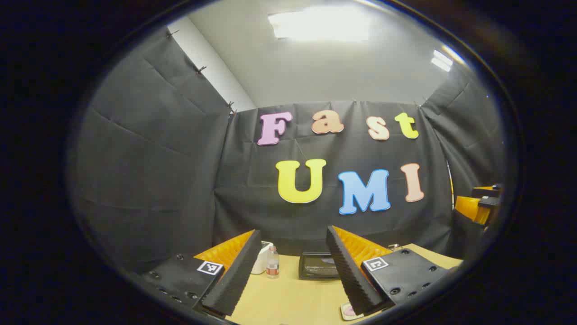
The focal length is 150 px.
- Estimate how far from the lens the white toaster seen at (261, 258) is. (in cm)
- 56.5 cm
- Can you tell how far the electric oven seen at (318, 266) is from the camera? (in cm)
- 49.2 cm
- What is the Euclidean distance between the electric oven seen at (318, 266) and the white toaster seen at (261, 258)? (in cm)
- 27.9 cm
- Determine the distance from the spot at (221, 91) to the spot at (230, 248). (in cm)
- 267.0 cm
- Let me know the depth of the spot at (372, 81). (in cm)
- 199.2 cm
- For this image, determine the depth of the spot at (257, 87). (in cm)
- 272.5 cm
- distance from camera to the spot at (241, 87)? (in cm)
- 265.4 cm
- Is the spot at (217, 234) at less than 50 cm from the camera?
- No
